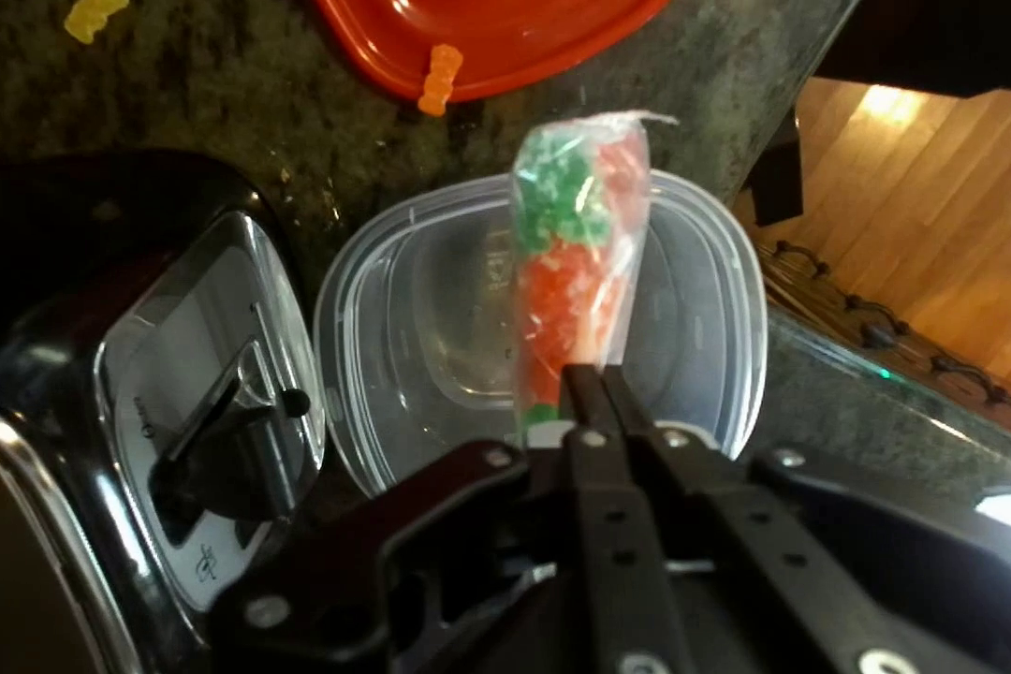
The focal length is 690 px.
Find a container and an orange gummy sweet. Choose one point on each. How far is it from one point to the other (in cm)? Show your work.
Container: pixel (697, 309), depth ≈ 27.3 cm
Orange gummy sweet: pixel (439, 80), depth ≈ 28.3 cm
Offset across the image ≈ 14.0 cm
Depth offset = 28.3 - 27.3 = 1.0 cm
Total distance = √(offset across the image² + depth offset²) = √(14.0² + 1.0²) = 14.0 cm
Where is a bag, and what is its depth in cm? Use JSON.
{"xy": [572, 253], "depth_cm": 16.7}
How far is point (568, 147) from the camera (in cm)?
16.6
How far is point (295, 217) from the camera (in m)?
0.323
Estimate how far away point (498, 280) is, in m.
0.317
